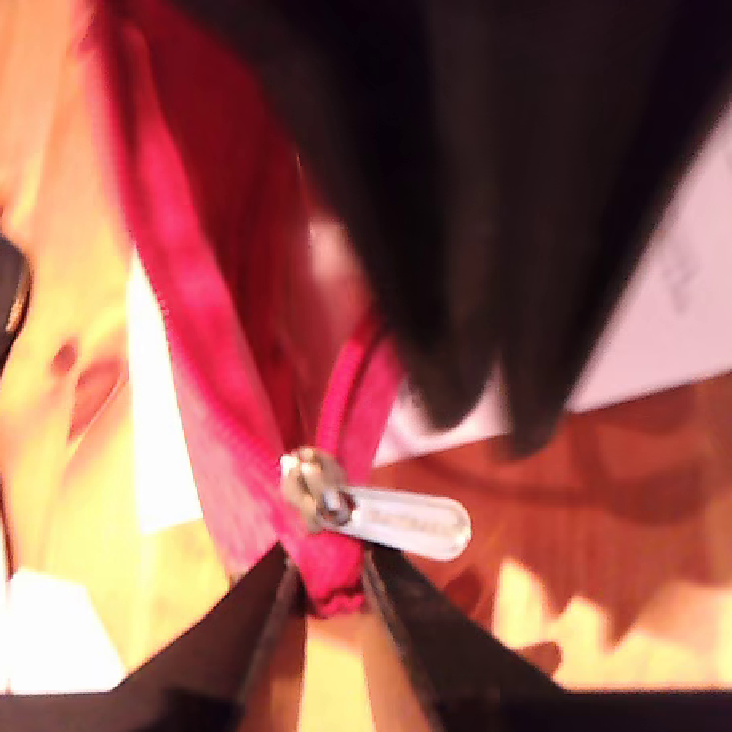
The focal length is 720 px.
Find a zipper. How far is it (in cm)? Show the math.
Location: (429, 526)
Opposite edges: (281, 478), (465, 547)
Size in the image = √((465 - 281)² + (547 - 478)²) = 197 px
True size ≈ 3.3 cm
Distance = focal length × true size / size in the image = 720 × 3.3 / 197 = 12.1 cm
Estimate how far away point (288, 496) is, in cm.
11.7
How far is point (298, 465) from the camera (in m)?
0.116
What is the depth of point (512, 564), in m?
0.209
